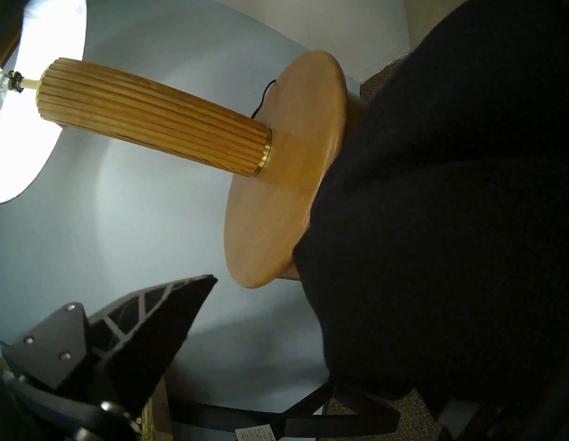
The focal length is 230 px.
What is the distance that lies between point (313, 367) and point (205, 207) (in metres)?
0.795

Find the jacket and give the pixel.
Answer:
(442, 216)

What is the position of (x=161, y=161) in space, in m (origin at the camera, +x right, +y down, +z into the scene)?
(-0.400, -0.191, 0.707)

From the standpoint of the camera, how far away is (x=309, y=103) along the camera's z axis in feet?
1.127

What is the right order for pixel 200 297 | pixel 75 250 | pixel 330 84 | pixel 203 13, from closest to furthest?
pixel 200 297 < pixel 330 84 < pixel 75 250 < pixel 203 13

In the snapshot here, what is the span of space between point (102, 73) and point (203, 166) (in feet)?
1.548

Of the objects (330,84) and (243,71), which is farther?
(243,71)

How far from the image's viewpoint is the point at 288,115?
0.405m

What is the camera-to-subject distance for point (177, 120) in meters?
0.364

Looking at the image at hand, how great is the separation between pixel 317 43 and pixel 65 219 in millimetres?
1280

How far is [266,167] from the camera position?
0.449 m

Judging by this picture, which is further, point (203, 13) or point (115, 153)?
point (203, 13)

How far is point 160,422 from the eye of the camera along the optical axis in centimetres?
33.3

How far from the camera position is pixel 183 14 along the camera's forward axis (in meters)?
0.765

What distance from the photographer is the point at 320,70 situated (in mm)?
337

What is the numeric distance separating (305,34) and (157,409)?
1451 mm

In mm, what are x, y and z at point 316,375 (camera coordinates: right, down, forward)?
(137, 673, 922)

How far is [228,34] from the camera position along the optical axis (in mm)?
863
